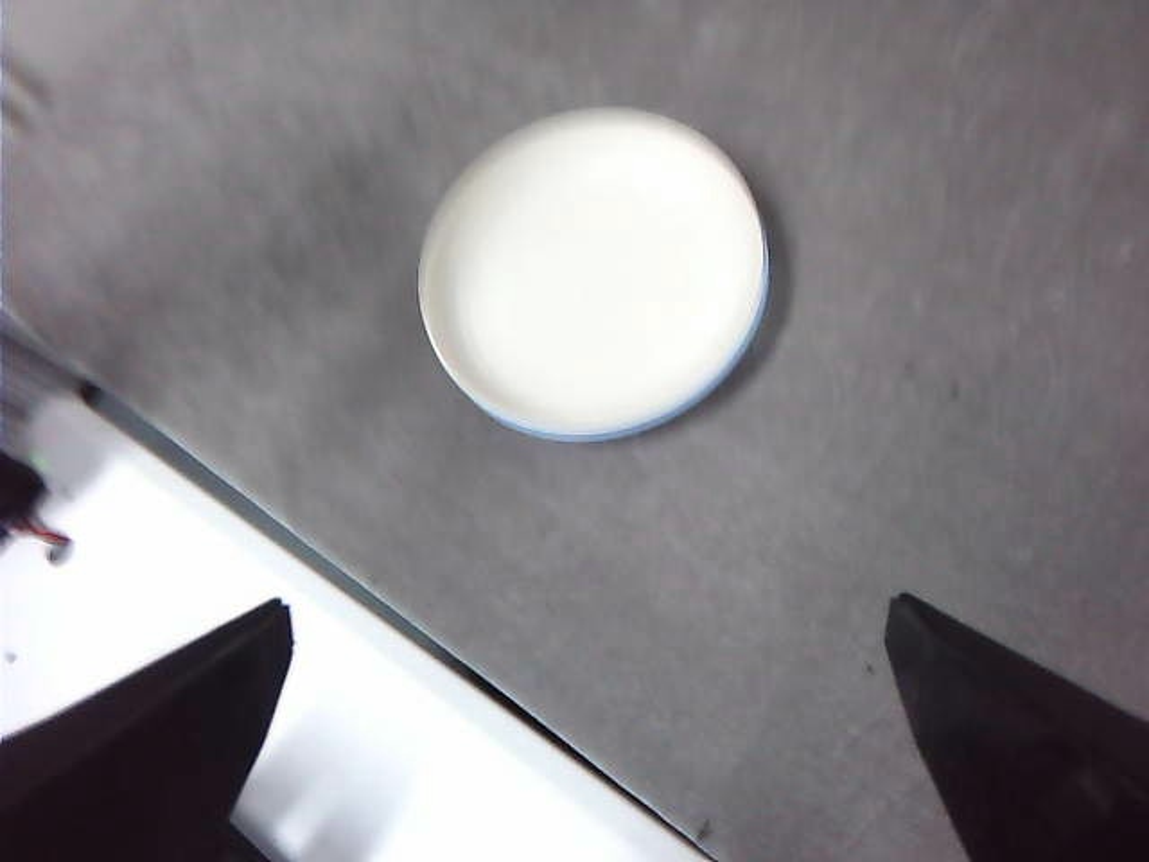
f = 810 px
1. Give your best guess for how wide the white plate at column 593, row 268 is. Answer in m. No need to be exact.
0.21 m
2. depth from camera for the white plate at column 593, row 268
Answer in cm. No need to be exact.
49 cm
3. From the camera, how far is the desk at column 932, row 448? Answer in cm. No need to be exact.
41 cm
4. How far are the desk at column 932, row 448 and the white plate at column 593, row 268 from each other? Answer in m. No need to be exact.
0.22 m
